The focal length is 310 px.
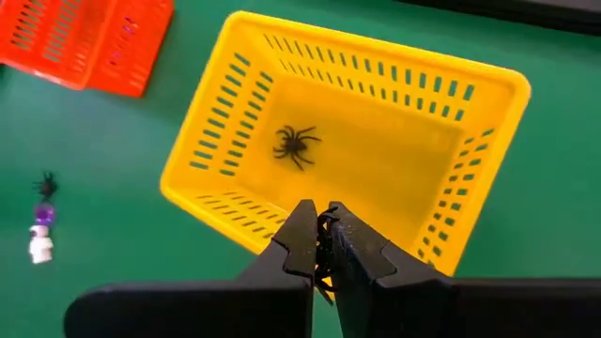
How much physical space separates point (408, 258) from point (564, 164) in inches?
5.69

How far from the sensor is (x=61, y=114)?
31.3cm

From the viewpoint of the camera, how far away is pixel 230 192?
0.206 meters

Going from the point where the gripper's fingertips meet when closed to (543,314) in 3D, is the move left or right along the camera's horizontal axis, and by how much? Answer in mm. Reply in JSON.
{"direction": "right", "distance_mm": 18}

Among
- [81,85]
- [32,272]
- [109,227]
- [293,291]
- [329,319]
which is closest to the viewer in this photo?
[293,291]

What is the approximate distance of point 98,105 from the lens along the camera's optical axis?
0.964 ft

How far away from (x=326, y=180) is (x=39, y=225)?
11.33 inches

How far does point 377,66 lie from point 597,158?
11.8cm

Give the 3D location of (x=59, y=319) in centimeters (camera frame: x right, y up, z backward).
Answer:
(-21.7, -13.8, -27.4)

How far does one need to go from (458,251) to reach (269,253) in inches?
3.38

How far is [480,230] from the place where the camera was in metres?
0.164

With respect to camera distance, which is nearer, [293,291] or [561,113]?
[293,291]

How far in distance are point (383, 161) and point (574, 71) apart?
0.107 meters

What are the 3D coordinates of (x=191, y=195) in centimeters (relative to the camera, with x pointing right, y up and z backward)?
(-6.2, -1.6, -17.5)

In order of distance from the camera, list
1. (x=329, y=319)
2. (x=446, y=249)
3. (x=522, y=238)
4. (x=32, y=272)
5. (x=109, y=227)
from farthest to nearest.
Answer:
(x=32, y=272)
(x=109, y=227)
(x=329, y=319)
(x=522, y=238)
(x=446, y=249)

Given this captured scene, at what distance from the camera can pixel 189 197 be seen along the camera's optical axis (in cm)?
17.3

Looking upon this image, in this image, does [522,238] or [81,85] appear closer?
[522,238]

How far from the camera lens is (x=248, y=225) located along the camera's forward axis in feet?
0.539

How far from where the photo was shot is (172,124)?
0.255 m

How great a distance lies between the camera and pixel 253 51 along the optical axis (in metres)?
0.190

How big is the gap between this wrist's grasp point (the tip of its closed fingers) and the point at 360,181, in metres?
0.084

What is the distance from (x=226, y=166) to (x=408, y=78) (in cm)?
12.5

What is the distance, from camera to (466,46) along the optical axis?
180 mm

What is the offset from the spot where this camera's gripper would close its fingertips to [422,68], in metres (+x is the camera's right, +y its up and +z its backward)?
(0.045, 0.063, -0.027)

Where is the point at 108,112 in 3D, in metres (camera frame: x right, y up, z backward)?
(-0.180, 0.052, -0.287)

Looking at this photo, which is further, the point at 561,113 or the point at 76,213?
the point at 76,213

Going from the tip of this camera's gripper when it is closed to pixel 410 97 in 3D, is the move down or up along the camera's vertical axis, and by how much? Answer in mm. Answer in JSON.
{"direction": "up", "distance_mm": 56}
